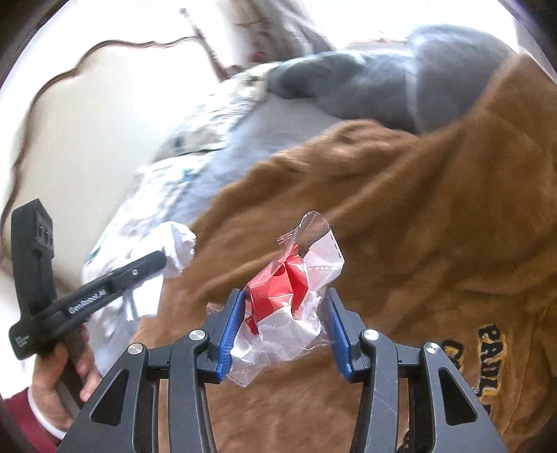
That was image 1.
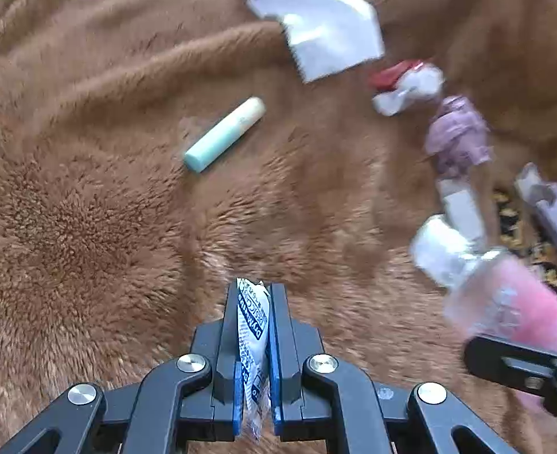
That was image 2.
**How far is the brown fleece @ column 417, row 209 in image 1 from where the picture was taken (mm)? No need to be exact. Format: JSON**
{"value_mm": 226}

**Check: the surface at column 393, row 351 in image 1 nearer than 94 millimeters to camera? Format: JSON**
{"value": true}

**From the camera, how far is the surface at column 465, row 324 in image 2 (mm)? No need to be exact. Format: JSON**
{"value_mm": 144}

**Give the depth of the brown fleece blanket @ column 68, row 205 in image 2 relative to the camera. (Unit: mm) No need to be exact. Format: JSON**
{"value_mm": 174}

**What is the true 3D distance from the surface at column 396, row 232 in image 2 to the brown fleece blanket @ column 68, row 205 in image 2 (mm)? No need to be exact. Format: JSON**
{"value_mm": 219}

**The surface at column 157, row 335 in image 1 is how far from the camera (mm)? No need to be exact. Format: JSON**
{"value_mm": 341}

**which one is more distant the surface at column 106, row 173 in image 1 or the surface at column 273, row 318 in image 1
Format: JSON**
{"value": "surface at column 106, row 173 in image 1"}

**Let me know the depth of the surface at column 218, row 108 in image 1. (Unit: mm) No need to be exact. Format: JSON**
{"value_mm": 818}

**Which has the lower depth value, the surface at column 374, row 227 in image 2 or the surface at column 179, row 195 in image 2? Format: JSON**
{"value": "surface at column 179, row 195 in image 2"}

